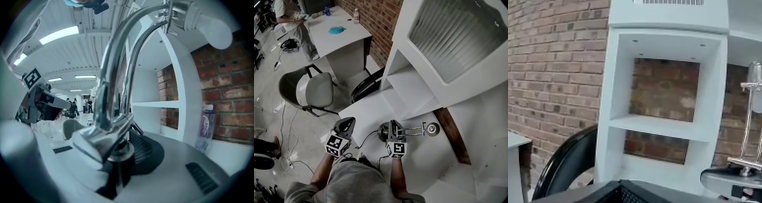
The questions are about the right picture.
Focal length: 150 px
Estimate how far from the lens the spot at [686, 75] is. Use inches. 24.6
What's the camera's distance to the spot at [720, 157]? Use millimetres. 607
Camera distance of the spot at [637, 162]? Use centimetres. 58.7
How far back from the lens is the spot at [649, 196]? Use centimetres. 8.0
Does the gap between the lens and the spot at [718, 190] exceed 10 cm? yes
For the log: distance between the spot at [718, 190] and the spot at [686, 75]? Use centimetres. 50.1
